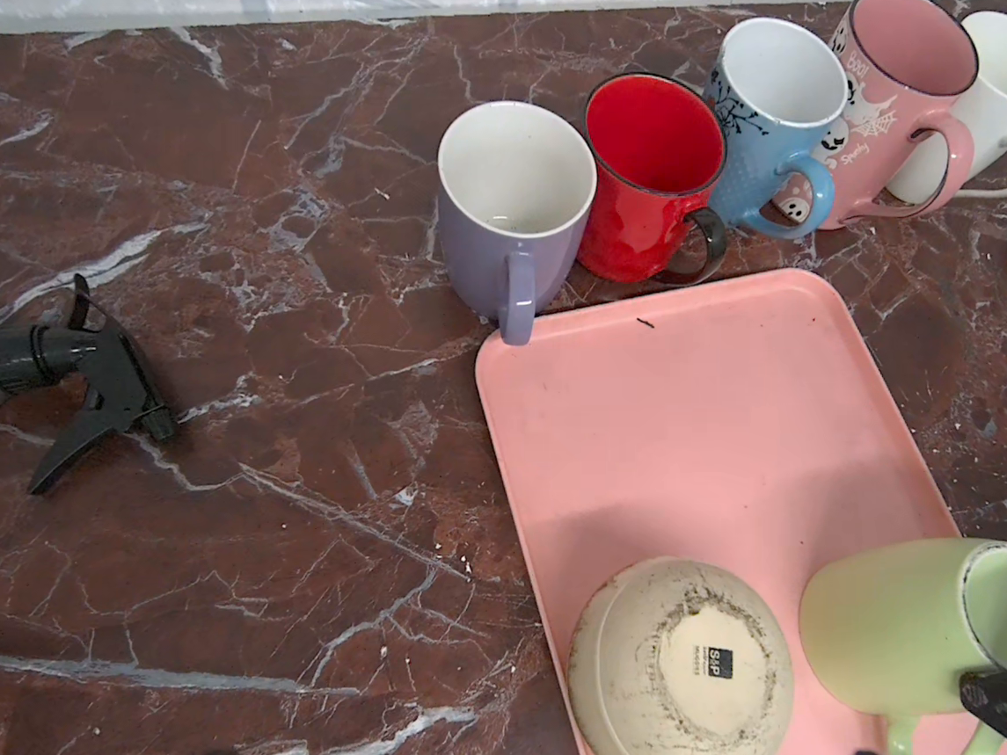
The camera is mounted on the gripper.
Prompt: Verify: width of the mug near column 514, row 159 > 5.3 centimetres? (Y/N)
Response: Y.

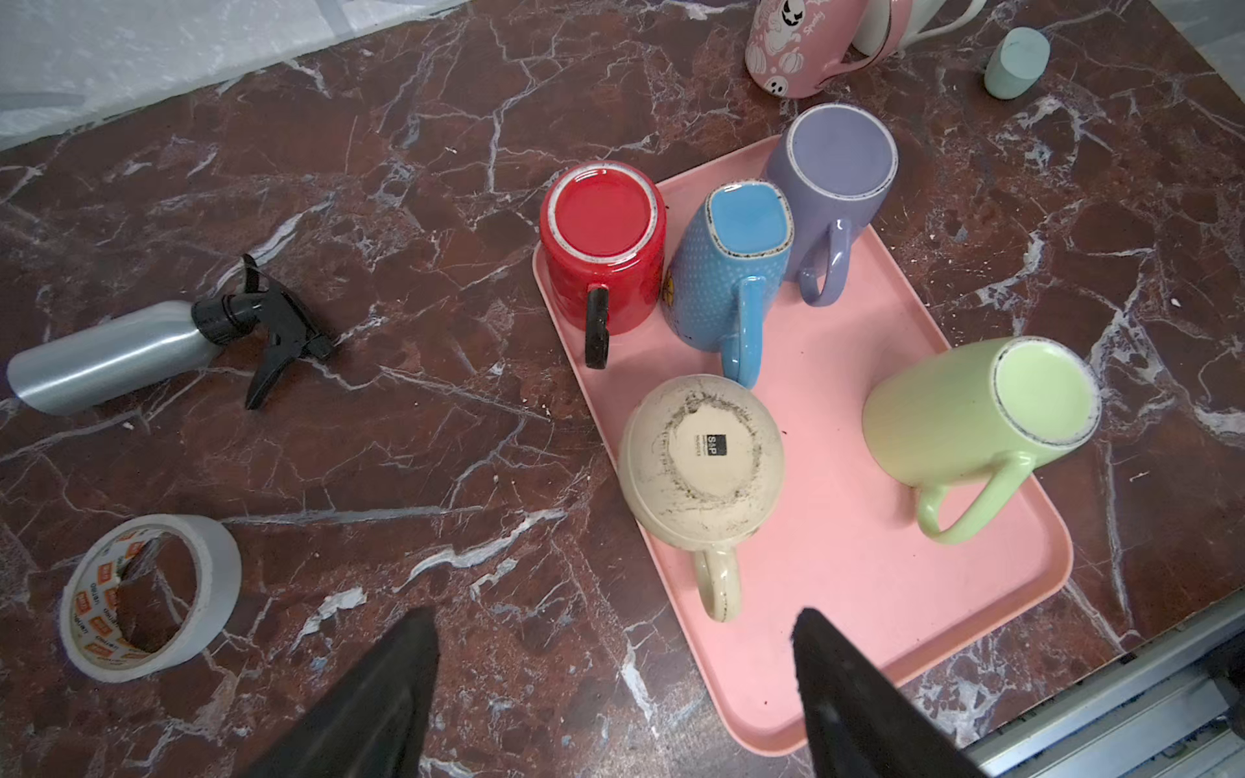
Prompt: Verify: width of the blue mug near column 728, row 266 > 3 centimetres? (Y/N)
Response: Y.

